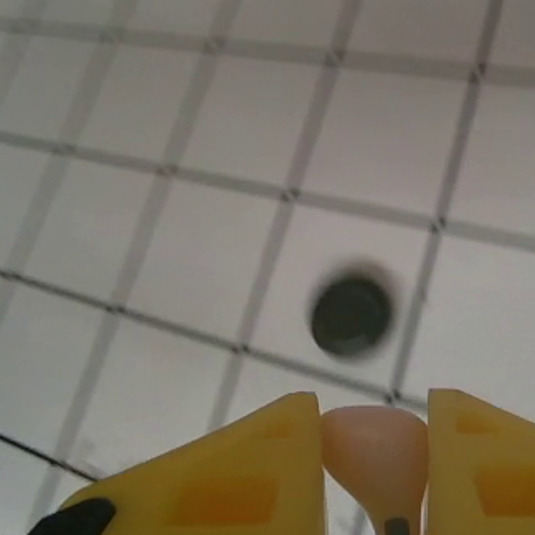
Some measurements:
Query: Could you figure out which of the black disc and the small pinkish-tan stemmed plastic earbud is farther away?
1. the black disc
2. the small pinkish-tan stemmed plastic earbud
Result: 1
Query: Quick check: width of the black disc?
1. 25.9 centimeters
2. 4.5 centimeters
3. 14.5 centimeters
4. 8.1 centimeters
Result: 2
